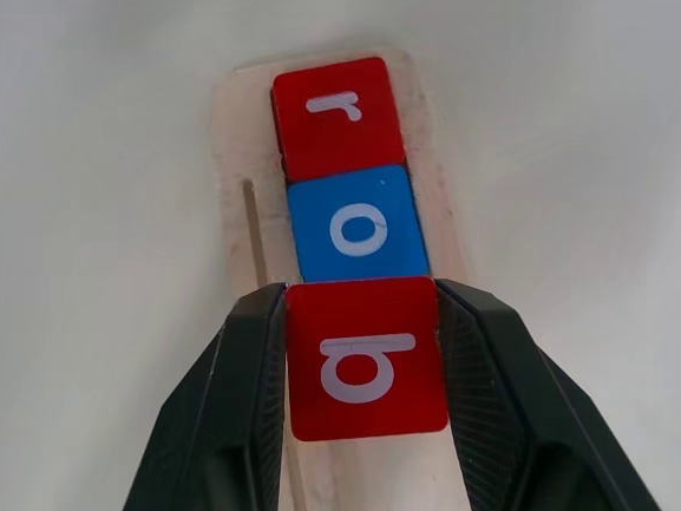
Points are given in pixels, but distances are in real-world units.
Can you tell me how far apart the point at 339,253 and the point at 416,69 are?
0.06 meters

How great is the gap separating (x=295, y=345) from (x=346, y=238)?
3.6cm

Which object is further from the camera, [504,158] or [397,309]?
[504,158]

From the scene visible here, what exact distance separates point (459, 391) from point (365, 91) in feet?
0.27

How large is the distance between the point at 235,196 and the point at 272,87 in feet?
0.11

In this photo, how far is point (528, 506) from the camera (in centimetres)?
6.2

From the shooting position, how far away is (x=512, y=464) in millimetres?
61

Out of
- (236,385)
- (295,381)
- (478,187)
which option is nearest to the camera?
(236,385)

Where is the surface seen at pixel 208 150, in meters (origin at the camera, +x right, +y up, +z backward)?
(-0.038, 0.031, -0.135)

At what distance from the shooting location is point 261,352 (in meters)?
0.07

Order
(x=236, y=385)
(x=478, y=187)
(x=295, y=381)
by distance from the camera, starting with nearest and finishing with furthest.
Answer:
(x=236, y=385), (x=295, y=381), (x=478, y=187)

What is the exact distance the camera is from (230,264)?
12.7cm

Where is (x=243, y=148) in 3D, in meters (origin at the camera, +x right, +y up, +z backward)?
(-0.028, 0.031, -0.133)

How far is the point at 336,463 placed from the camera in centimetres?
11.4

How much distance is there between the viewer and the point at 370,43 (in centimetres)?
13.8

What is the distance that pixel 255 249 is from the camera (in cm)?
12.7

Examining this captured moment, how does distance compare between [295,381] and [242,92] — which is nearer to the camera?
[295,381]

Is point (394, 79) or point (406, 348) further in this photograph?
point (394, 79)

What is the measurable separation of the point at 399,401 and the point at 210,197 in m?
0.08

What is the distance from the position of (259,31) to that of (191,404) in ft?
0.39

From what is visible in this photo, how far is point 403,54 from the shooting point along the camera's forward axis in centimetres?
13.6

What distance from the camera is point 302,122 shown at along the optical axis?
127mm

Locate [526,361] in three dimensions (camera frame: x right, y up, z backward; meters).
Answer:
(0.026, -0.015, -0.066)
